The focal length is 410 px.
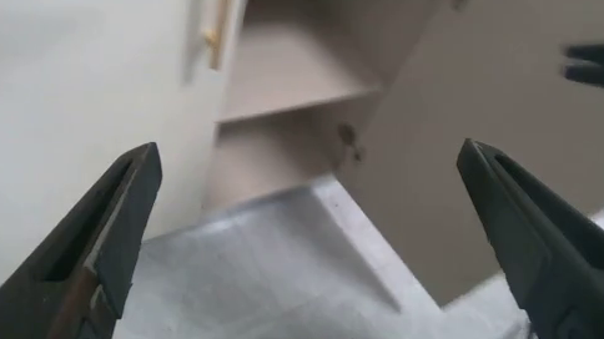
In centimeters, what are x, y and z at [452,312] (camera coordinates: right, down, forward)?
(39.3, 37.6, 107.1)

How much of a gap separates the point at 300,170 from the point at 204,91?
1.585ft

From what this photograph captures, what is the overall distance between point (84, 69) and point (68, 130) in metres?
0.100

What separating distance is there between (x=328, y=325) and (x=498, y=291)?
1.808ft

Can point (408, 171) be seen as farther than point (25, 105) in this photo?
Yes

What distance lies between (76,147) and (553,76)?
0.674 meters

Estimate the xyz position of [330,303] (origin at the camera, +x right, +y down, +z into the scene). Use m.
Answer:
(0.065, 0.319, 0.961)

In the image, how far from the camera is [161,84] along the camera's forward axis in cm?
50.3

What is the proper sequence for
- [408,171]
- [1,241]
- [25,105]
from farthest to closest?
[408,171]
[1,241]
[25,105]

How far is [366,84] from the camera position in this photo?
816 millimetres

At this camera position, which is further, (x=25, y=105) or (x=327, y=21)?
(x=327, y=21)

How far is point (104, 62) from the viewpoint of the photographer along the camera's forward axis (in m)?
0.429

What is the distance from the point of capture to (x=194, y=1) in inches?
16.89

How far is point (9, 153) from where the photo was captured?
46.2cm

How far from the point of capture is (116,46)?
42.0 cm

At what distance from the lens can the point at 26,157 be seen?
0.479 meters

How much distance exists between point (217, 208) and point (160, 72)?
0.437m

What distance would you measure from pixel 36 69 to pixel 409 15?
1.980 ft

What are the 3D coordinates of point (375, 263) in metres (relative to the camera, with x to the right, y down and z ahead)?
(0.189, 0.247, 1.066)

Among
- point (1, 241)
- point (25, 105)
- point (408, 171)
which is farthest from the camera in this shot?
point (408, 171)

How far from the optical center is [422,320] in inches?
40.34

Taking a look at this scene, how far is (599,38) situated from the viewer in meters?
0.544

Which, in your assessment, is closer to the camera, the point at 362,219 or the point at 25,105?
the point at 25,105
